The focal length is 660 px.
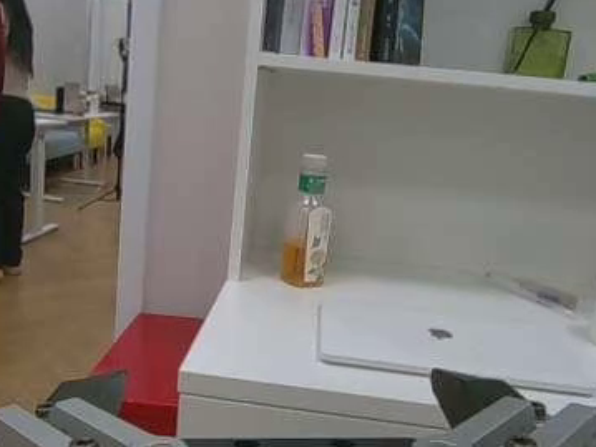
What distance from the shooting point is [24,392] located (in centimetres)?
209.8

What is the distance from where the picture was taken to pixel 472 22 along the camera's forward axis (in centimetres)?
115.2

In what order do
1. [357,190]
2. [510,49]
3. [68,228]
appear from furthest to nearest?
[68,228] → [357,190] → [510,49]

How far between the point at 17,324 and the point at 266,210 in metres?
1.885

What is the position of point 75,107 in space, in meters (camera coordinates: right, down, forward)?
(-1.848, -0.964, 5.313)

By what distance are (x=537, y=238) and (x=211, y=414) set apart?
0.769 m

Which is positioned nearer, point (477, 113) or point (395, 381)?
point (395, 381)

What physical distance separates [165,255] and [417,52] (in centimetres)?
59.7

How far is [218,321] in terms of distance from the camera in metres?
0.831

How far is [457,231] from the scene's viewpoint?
1223mm

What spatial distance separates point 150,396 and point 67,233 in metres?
3.571

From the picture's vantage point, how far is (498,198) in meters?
1.209

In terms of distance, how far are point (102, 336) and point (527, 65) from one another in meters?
1.993

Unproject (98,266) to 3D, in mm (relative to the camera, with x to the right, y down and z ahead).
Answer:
(-1117, 243, 3589)

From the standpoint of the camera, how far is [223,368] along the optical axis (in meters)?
0.696

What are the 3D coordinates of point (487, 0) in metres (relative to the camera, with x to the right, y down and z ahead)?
(0.321, -0.379, 1.144)

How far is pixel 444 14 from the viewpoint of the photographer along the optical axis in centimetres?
115.0

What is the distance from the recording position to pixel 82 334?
8.697ft

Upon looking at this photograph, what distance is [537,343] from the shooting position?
0.859 metres

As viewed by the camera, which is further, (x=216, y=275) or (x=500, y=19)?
(x=216, y=275)

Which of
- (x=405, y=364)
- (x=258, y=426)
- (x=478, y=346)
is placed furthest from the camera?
(x=478, y=346)
